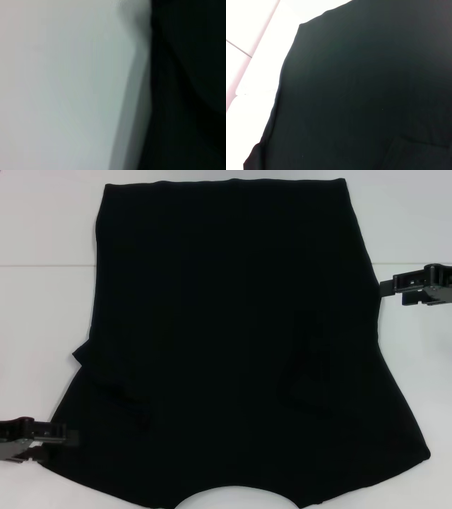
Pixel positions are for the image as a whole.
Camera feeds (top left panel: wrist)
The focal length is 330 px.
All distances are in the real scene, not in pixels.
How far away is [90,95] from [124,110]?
0.092ft

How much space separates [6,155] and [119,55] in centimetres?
10.2

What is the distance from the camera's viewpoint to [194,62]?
0.269m

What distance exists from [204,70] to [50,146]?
0.158 meters

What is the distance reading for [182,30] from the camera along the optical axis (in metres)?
0.270

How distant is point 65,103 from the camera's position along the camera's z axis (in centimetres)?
18.8

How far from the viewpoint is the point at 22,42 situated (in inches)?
7.10

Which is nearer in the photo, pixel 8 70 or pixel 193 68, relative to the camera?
pixel 8 70

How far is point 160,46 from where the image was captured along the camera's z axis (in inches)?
9.84

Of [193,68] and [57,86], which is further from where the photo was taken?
[193,68]

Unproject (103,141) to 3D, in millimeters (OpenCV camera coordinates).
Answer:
(-6, 34, 198)

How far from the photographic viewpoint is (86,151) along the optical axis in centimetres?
18.9

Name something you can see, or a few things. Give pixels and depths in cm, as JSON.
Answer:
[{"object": "shirt", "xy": [224, 108], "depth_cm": 27.4}]

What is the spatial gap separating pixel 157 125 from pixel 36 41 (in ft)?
0.328

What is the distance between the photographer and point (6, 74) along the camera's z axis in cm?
17.0

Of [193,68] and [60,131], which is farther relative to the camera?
[193,68]

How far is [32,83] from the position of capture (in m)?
0.178

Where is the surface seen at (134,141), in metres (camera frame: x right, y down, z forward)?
(0.014, 0.037, 0.213)
